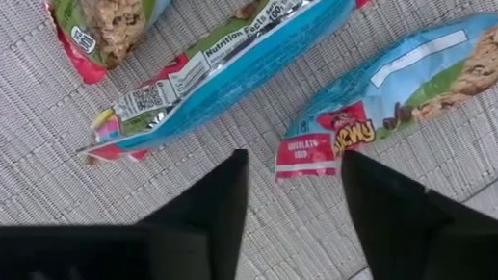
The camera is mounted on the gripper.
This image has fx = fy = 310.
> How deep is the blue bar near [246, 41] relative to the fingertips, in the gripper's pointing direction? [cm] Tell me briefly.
That'd be 2.6 centimetres.
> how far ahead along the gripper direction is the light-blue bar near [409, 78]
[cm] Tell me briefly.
About 4.3 centimetres, forward only.
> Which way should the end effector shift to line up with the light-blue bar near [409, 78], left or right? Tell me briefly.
Looks like right.
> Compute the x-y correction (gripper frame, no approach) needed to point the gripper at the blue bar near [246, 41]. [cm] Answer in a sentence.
1.8 centimetres to the left and 3.8 centimetres up should do it.
